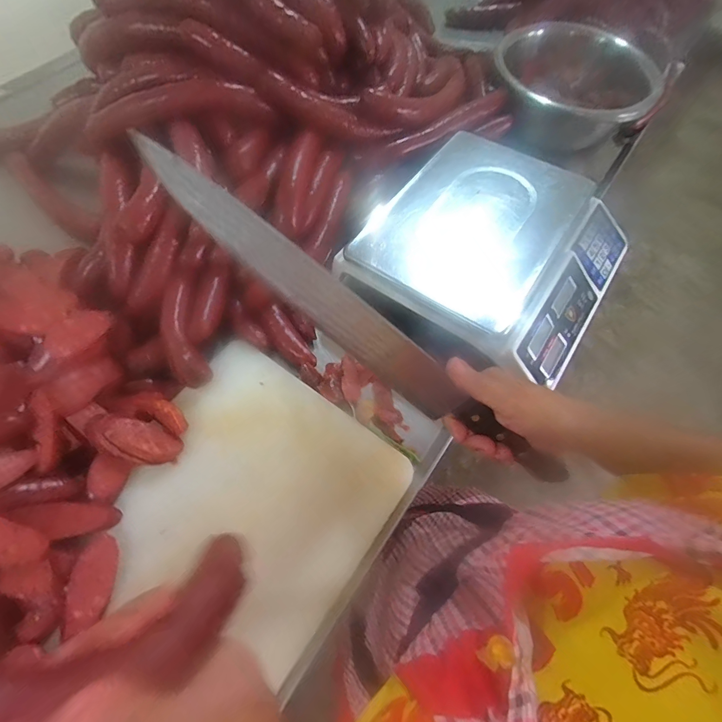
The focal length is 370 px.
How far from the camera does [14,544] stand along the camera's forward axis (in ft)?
1.138

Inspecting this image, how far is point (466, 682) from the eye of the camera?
0.193 m

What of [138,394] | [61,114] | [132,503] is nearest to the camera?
[132,503]

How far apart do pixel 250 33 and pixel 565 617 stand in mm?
703

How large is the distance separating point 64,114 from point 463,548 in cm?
87.1

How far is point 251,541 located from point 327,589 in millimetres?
97

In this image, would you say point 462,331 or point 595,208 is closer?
point 462,331

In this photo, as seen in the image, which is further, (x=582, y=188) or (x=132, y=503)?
(x=582, y=188)

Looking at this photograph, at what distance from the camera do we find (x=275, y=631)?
1.202ft

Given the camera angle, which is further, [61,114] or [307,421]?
[61,114]

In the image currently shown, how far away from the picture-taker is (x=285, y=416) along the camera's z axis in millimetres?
465

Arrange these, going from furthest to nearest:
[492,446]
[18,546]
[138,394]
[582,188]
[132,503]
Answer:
1. [582,188]
2. [138,394]
3. [132,503]
4. [18,546]
5. [492,446]

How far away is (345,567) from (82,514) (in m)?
0.283

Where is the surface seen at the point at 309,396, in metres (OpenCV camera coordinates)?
(-0.066, 0.045, 0.471)

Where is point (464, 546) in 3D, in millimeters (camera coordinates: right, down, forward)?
(98, 176, 352)

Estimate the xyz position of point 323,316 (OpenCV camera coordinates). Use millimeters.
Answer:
(-28, -33, 275)

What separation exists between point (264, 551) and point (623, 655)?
1.106 ft

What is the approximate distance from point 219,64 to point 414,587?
2.197ft

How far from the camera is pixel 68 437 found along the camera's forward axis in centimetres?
40.9

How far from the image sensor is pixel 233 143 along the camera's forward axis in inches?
19.23

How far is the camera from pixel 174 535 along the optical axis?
407 millimetres

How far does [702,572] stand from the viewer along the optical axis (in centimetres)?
16.0

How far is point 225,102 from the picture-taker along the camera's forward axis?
0.469 meters
